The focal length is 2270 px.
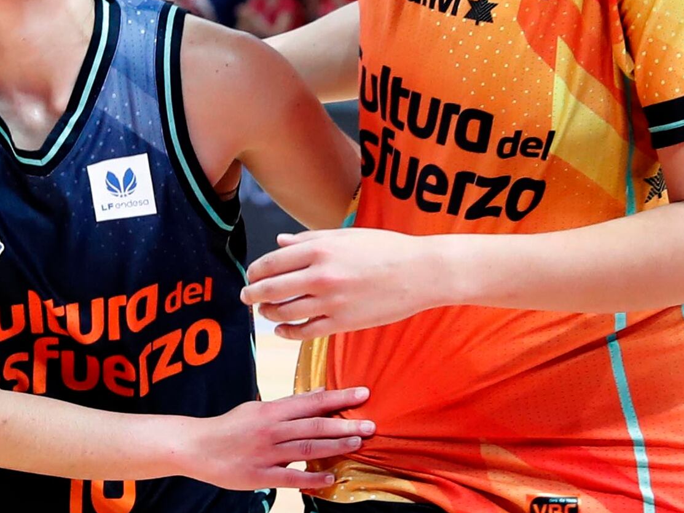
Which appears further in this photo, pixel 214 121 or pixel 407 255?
pixel 214 121

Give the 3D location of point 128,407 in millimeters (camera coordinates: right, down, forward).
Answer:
(-276, 195, 2942)

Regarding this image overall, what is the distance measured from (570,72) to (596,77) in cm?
3

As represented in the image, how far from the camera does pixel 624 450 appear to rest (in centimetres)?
278

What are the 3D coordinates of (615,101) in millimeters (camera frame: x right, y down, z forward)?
(324, -183, 2689)

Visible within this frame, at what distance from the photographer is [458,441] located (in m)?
2.80

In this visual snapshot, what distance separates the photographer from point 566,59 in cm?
269

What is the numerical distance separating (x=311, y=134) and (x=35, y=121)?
1.18 ft

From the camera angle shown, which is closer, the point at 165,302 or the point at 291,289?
the point at 291,289

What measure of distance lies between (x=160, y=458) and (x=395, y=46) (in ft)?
1.92

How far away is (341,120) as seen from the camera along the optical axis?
11.6 meters

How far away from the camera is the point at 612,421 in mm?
2784

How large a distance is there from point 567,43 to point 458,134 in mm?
174

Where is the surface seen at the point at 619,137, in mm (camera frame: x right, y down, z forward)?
(330, -142, 2700)

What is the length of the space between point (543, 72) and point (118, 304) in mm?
635

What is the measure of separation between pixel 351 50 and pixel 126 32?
0.32m

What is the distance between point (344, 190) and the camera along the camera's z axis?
3.04 m

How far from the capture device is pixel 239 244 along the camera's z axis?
3.08 m

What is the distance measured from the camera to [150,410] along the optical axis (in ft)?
9.66

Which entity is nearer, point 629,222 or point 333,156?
point 629,222

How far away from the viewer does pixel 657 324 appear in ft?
9.17
